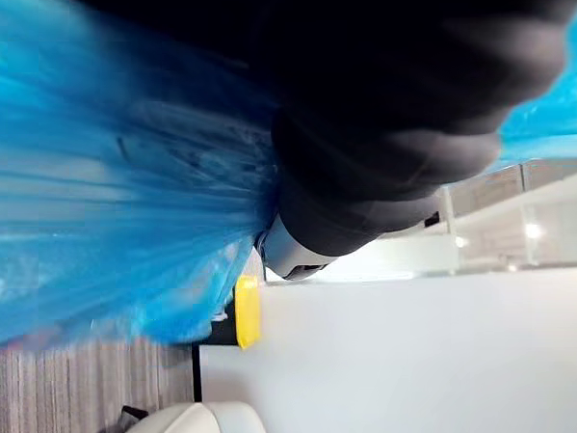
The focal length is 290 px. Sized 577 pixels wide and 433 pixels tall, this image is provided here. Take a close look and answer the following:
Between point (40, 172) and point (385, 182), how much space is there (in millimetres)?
102

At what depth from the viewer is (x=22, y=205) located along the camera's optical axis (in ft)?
0.29

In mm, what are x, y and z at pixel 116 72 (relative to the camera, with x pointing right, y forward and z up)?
(-51, 87, 42)

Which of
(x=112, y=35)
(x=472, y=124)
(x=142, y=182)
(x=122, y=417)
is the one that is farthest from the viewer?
(x=122, y=417)

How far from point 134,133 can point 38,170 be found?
0.03 metres

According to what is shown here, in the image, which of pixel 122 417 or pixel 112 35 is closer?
pixel 112 35

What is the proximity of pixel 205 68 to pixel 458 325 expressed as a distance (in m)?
1.69

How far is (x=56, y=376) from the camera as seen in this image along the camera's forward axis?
0.91 meters

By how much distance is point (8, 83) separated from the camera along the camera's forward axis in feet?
0.25

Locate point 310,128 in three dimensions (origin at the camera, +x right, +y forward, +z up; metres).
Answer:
(0.006, 0.074, 0.022)

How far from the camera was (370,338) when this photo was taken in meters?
1.56

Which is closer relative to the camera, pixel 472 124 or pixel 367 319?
pixel 472 124

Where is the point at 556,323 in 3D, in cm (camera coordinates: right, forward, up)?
(129.8, 137.3, -51.8)

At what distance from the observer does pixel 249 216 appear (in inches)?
5.39

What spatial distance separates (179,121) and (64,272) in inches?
3.14

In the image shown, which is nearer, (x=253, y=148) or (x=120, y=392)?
(x=253, y=148)

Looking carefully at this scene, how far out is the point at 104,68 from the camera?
85mm

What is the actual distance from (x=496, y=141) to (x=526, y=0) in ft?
0.10

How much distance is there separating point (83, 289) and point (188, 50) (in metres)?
0.11

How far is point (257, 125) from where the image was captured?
10.5cm

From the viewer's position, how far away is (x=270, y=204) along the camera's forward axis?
13.6cm

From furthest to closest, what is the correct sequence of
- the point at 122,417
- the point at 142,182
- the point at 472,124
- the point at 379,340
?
the point at 379,340 → the point at 122,417 → the point at 142,182 → the point at 472,124

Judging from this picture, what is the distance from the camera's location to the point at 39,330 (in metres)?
0.13
